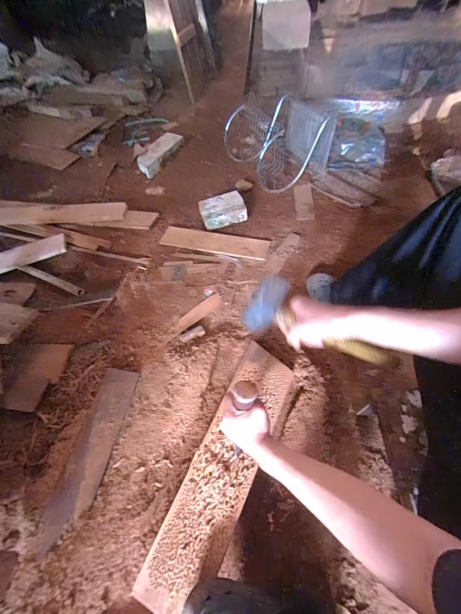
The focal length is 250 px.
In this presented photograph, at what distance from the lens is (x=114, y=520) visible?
485 millimetres

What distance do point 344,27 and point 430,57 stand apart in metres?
0.488

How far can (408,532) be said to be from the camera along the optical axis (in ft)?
0.835

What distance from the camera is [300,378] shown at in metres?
0.641

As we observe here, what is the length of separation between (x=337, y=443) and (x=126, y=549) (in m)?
0.464

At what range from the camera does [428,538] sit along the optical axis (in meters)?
0.245

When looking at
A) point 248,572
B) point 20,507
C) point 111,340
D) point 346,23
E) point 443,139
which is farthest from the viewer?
point 443,139

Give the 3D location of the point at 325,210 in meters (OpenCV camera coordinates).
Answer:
(0.390, -0.398, 1.045)

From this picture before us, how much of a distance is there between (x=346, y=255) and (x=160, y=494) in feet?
2.907

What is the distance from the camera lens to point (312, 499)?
0.320 meters

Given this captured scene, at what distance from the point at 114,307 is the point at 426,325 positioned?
80.8 centimetres

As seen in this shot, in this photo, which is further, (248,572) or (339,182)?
(339,182)

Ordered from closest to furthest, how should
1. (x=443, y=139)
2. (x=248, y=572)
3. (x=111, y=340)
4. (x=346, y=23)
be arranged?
(x=248, y=572)
(x=111, y=340)
(x=346, y=23)
(x=443, y=139)

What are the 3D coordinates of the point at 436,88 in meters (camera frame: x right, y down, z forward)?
(1.133, -1.202, 1.401)

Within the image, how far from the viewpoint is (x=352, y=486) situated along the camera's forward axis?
0.316 m

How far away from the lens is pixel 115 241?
999mm

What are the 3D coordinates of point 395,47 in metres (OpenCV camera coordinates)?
(0.896, -1.410, 1.384)

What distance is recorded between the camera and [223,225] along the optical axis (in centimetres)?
99.7

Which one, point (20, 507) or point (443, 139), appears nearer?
point (20, 507)

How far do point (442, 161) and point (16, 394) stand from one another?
6.249 feet

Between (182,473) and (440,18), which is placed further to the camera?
(440,18)

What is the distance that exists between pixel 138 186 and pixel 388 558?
143.4 centimetres

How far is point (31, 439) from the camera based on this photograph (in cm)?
60.4
